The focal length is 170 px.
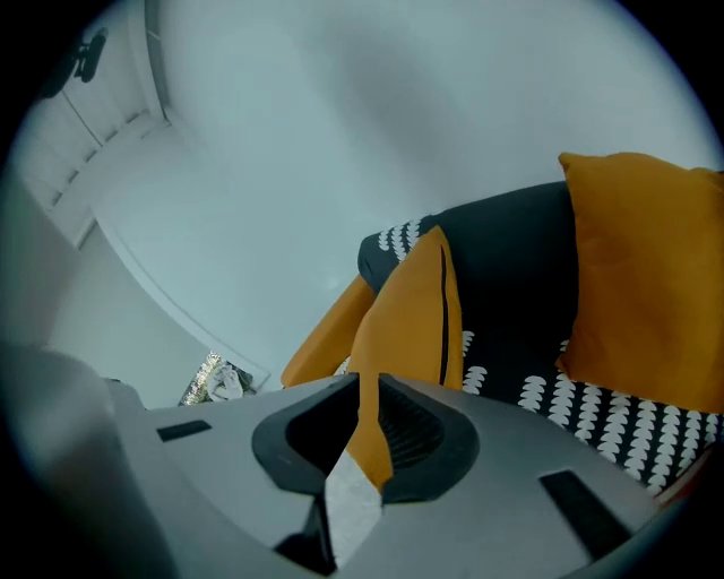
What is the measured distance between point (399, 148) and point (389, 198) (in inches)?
6.26

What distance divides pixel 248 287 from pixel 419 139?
137.9 cm

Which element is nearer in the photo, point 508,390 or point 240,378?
point 508,390

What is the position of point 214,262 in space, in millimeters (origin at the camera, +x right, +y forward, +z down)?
(-1093, 1005, -208)

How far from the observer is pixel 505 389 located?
0.274 meters

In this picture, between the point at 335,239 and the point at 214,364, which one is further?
the point at 214,364

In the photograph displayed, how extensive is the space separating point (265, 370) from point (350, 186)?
1531 mm

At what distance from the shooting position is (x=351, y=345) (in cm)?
71.3

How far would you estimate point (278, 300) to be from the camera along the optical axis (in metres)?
1.330

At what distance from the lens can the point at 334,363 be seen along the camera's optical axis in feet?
2.214

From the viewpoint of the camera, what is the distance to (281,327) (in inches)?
53.38

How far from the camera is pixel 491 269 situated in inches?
14.13

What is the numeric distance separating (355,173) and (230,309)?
1281mm

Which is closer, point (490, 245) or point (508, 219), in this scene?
point (508, 219)

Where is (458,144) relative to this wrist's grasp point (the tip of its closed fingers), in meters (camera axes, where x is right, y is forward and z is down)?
(0.207, 0.161, -0.365)

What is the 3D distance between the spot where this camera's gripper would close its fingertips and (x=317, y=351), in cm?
58.7

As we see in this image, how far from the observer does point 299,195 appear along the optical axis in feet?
2.423

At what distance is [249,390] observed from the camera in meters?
1.176

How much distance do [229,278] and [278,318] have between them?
0.505m

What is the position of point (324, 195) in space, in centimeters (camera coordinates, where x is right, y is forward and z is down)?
(-16.8, 65.3, -40.5)

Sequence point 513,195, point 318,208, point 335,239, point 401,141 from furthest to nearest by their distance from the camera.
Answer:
point 335,239
point 318,208
point 401,141
point 513,195

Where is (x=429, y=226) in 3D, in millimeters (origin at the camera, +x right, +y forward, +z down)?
(181, 441, -180)

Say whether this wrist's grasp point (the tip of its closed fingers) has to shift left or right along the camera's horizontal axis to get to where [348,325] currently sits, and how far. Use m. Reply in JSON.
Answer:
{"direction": "left", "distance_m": 0.056}

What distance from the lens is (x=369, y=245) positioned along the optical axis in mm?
673

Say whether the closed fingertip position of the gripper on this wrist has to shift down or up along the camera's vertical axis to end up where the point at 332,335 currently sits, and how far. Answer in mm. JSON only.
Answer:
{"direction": "down", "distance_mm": 123}

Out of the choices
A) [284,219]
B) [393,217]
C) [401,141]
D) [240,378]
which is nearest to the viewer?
[401,141]

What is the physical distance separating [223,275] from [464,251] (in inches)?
57.27
